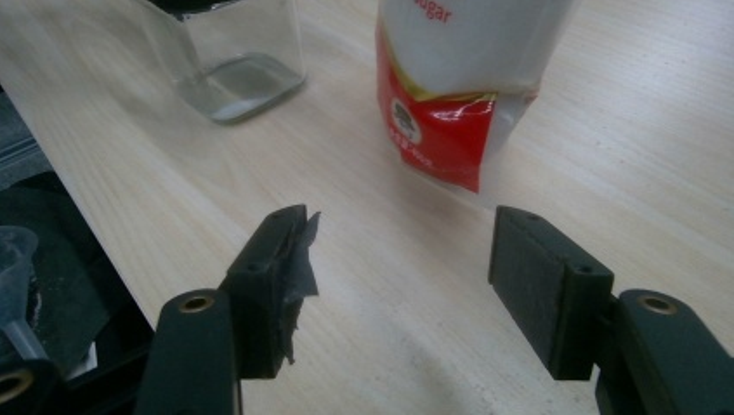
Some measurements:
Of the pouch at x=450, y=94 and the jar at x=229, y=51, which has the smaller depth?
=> The pouch.
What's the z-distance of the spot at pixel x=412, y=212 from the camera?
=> 18.4 cm.
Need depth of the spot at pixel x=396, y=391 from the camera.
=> 13.4 cm.
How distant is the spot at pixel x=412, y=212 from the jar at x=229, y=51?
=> 12.6 cm.
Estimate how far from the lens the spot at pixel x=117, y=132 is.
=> 22.4 cm.
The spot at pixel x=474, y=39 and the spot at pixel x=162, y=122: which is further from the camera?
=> The spot at pixel x=162, y=122.
